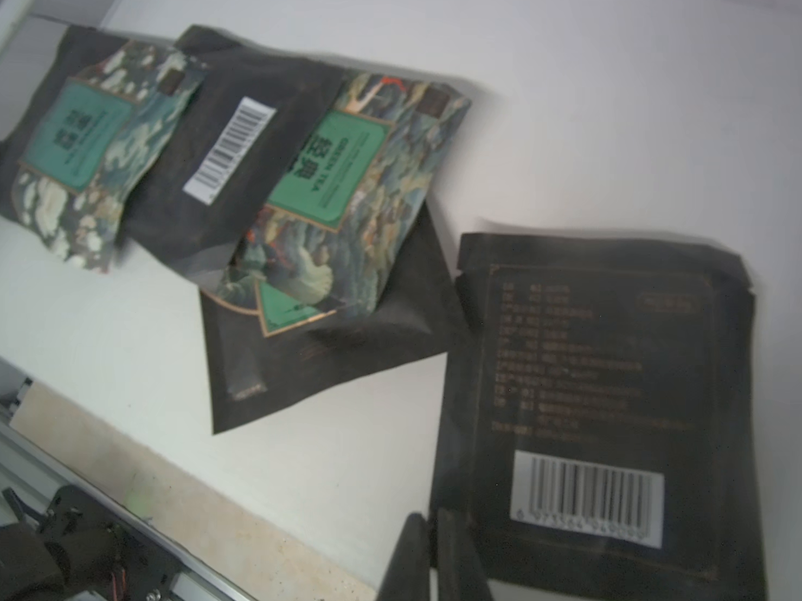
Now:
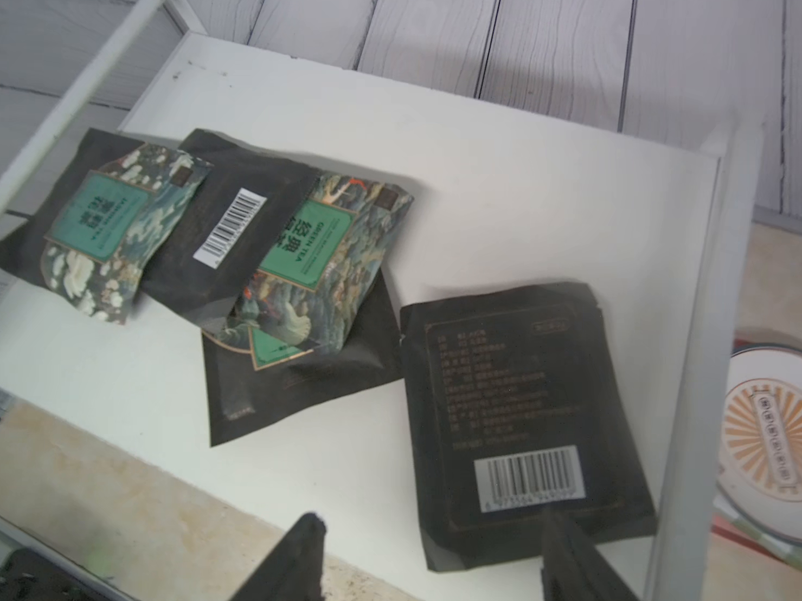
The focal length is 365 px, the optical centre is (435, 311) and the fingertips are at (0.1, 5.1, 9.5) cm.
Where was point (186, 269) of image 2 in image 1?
[175, 205]
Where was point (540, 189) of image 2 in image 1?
[653, 93]
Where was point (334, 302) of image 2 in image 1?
[363, 247]
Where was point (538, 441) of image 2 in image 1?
[609, 453]
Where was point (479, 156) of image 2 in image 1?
[563, 46]
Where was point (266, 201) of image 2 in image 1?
[275, 115]
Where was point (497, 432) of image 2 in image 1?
[554, 425]
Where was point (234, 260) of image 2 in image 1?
[233, 193]
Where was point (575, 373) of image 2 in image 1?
[690, 377]
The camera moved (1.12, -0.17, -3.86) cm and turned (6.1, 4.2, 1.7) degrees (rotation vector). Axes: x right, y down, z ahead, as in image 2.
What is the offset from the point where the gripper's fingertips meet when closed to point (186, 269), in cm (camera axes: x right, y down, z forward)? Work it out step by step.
Match in image 1: (175, 205)
Lens distortion: small
With the camera's turn undone = (175, 205) rotated by (-6.1, -4.2, -1.7) degrees = (137, 250)
Shift in x = 137 - 186 = -49 px
Pixels from centre = 137 - 435 = -298 px
Depth = (focal length × move right - pixels from centre × move ahead) / shift = (365 × 1.12 - (-298) × (-3.86)) / (-49) = (408.8 - 1150.28) / (-49) = -741.48 / (-49) = 15.1 cm
Right of the camera = (x - centre x) × depth / focal length = (186 - 435) × 15.1 / 365 = -10.3 cm
Down from the camera = (y - centre y) × depth / focal length = (269 - 311) × 15.1 / 365 = -1.7 cm
Offset = (right, down, depth) - fingertips = (-10.3, -1.7, 15.1) - (0.1, 5.1, 9.5) = (-10.4, -6.8, 5.6) cm
Is that point where the fingertips would close? no
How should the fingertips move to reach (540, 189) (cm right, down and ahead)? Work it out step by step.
Match in image 1: (653, 93)
Lens distortion: small
With the camera's turn undone = (653, 93) rotated by (-6.1, -4.2, -1.7) degrees = (602, 144)
Shift in x = 602 - 540 = 62 px
Pixels from centre = 602 - 435 = 167 px
Depth = (focal length × move right - pixels from centre × move ahead) / shift = (365 × 1.12 - 167 × (-3.86)) / 62 = (408.8 - (-644.62)) / 62 = 1053.42 / 62 = 17.0 cm
Right of the camera ≈ 4.9 cm
Down from the camera ≈ -5.3 cm
Offset = (right, down, depth) - fingertips = (4.9, -5.3, 17.0) - (0.1, 5.1, 9.5) = (4.8, -10.4, 7.5) cm
Is that point where the fingertips would close? no
